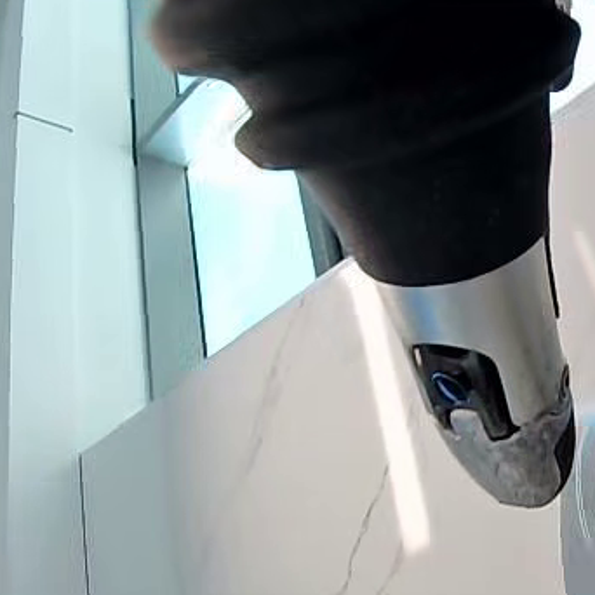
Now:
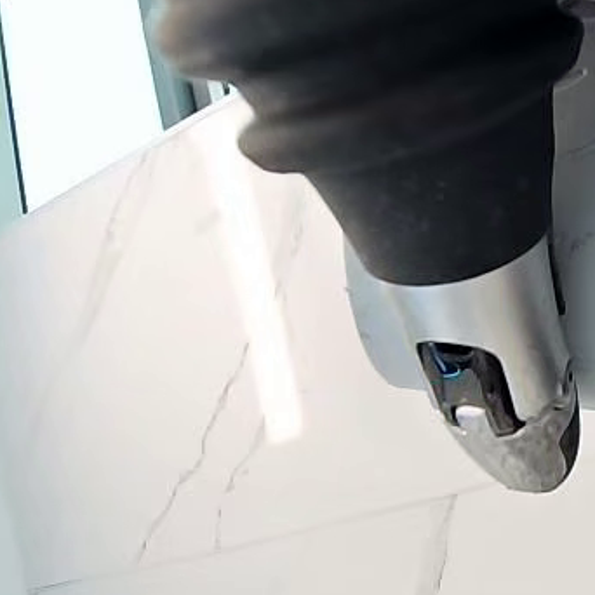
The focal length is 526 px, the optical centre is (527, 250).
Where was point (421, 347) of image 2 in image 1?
on the gripper
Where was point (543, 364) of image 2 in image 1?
on the gripper
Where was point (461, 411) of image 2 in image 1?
on the gripper
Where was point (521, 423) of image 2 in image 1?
on the gripper
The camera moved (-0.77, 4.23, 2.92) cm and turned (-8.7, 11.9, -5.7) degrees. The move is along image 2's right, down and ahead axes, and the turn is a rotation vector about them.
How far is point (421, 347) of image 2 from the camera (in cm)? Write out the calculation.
Match in image 1: it moves with the camera, so can't triangulate
Depth ≈ 7.0 cm
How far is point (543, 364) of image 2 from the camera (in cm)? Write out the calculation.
Match in image 1: it moves with the camera, so can't triangulate
Depth ≈ 7.3 cm
